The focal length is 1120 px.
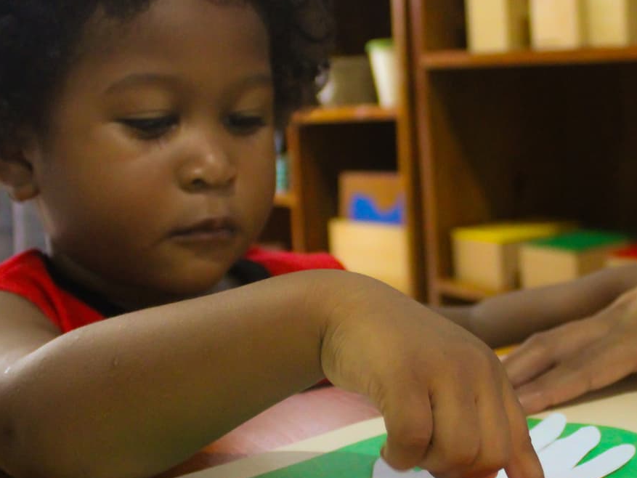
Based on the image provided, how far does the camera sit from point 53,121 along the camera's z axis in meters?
0.84

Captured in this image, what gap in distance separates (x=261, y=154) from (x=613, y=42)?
1.16 meters

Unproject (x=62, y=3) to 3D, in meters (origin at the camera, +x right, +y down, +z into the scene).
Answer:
(-0.18, -0.17, 0.84)

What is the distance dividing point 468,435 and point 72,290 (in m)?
0.47

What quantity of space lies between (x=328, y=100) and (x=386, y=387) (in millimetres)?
2104

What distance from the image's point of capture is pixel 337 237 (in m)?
2.53

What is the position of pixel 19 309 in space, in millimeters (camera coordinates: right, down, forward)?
(-194, 46, 755)

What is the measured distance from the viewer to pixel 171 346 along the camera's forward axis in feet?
1.86

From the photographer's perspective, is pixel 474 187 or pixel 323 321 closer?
pixel 323 321

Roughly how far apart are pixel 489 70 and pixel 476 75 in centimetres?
4

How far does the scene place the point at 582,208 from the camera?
7.77 ft

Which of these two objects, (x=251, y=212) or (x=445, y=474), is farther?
(x=251, y=212)

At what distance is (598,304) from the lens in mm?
922

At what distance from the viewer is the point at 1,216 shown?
2.34m

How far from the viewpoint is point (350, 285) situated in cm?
57

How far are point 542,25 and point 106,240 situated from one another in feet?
4.31

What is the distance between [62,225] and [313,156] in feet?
5.88

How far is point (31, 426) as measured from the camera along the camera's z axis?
58 centimetres

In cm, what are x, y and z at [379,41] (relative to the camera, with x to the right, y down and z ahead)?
(14, -43, 248)

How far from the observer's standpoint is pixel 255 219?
85 centimetres

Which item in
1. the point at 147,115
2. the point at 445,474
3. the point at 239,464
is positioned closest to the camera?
the point at 445,474

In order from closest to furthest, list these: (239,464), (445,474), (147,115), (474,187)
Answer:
(445,474) → (239,464) → (147,115) → (474,187)

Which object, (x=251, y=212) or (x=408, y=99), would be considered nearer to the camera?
(x=251, y=212)
